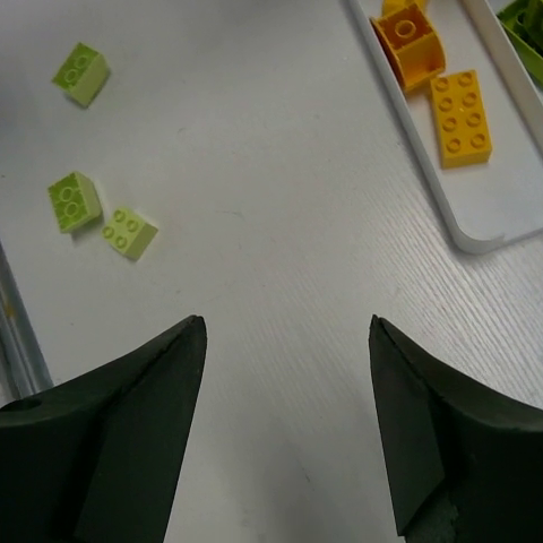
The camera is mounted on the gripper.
Question: The green lego at pixel (83, 74) lands on which side, right or left, if the image is flipped top-to-bottom?
Answer: left

Question: To set a sponge in the same half of the image as the green lego at pixel (83, 74), should the robot put it in the right or left half?
Answer: left

